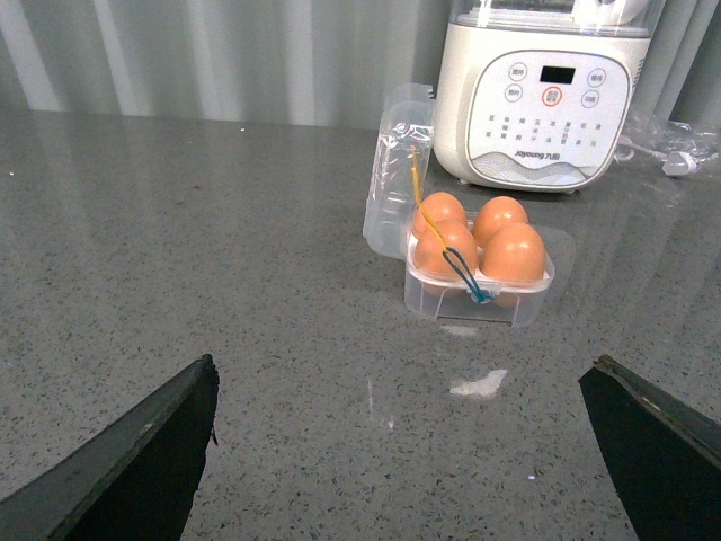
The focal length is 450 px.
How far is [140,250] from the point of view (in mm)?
376

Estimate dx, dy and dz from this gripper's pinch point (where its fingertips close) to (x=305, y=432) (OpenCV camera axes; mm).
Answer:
(-37, 58, 129)

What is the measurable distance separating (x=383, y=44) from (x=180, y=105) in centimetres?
34.5

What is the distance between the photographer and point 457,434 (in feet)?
0.77

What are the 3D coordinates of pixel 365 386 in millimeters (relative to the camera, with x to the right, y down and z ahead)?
(3, 62, 259)

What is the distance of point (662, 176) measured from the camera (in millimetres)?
613

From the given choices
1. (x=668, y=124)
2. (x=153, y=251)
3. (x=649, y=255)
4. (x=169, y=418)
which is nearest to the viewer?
(x=169, y=418)

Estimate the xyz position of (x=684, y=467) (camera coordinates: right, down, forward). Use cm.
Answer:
(5.4, 3.2, 7.4)

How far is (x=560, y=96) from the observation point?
0.44 meters

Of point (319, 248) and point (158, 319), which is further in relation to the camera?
point (319, 248)

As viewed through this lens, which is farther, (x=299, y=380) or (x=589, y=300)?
(x=589, y=300)

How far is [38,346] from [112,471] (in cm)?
26.6

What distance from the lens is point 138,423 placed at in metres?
0.07

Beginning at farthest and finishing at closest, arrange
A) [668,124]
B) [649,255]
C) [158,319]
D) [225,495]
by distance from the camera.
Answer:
1. [668,124]
2. [649,255]
3. [158,319]
4. [225,495]

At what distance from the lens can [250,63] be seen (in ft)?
2.31

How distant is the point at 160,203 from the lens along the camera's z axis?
458 millimetres

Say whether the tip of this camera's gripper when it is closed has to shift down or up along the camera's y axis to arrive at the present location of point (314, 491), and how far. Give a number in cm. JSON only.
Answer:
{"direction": "down", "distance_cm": 7.6}

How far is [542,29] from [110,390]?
1.529 ft

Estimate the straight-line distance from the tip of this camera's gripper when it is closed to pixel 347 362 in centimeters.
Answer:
17.6

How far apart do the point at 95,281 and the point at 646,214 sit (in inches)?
21.52

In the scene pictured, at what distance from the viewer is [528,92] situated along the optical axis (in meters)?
0.44

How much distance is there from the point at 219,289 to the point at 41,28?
654 mm

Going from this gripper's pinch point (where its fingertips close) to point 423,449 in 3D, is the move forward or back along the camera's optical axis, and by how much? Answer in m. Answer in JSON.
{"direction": "forward", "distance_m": 0.124}

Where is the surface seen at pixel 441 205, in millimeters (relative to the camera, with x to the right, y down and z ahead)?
(59, -53, 329)

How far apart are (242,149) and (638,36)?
477 mm

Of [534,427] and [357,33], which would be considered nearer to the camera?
[534,427]

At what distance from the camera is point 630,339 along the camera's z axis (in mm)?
307
